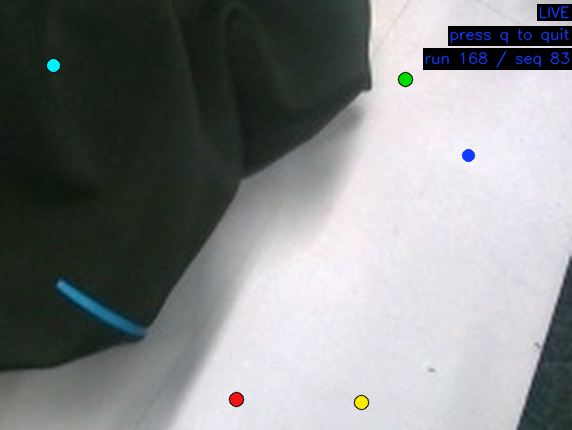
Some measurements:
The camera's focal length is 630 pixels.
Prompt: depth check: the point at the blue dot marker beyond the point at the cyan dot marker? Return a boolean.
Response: true

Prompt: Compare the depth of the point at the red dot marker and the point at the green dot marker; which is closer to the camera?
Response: the point at the red dot marker

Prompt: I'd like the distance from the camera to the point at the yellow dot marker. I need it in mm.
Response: ~214 millimeters

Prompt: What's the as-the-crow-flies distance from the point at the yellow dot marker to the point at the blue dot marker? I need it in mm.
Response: ~117 millimeters

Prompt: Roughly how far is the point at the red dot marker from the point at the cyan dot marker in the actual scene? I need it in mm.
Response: ~117 millimeters

